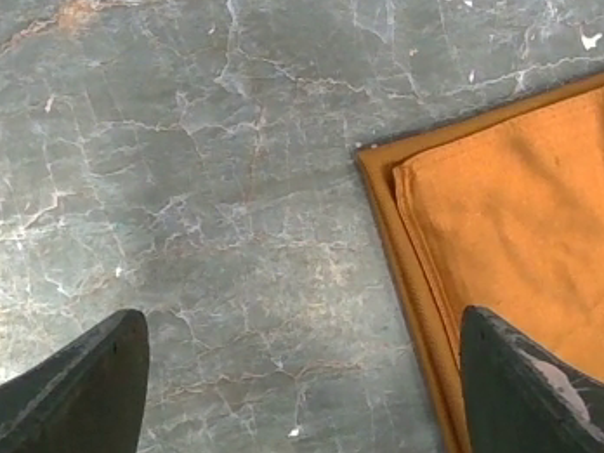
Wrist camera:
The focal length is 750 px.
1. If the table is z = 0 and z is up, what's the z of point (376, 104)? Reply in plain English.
Its height is 0.000 m.
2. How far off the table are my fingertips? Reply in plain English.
The drop is 0.174 m.
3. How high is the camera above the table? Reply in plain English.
It's 0.315 m up.
